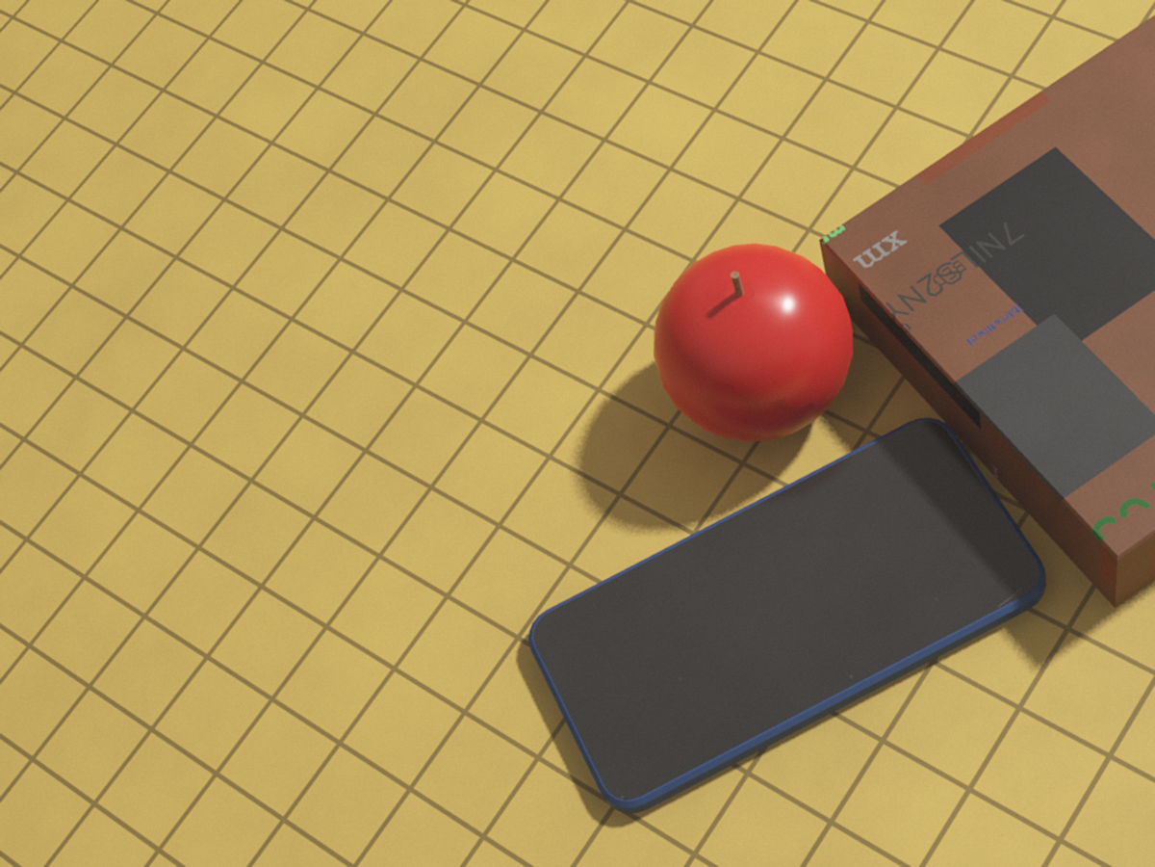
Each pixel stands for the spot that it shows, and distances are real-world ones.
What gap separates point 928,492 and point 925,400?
0.037 m

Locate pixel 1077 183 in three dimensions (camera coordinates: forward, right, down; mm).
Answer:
(616, 155, -78)

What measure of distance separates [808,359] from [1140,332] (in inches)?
3.84

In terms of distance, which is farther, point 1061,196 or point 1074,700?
point 1061,196

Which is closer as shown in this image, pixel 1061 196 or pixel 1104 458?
pixel 1104 458

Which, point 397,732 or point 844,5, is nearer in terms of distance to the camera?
point 397,732

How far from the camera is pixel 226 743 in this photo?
2.046ft

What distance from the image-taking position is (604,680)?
0.598 metres

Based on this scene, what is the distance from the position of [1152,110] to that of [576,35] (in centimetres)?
21.7

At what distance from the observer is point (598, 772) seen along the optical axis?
22.99 inches

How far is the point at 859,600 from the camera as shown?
593 millimetres

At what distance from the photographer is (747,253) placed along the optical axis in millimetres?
607

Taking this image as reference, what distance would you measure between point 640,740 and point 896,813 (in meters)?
0.077

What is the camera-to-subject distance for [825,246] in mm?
626

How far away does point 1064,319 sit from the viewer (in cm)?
59.4

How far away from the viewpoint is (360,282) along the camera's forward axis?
70.0cm

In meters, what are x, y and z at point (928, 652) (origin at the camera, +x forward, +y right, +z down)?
(0.581, 0.103, 0.064)
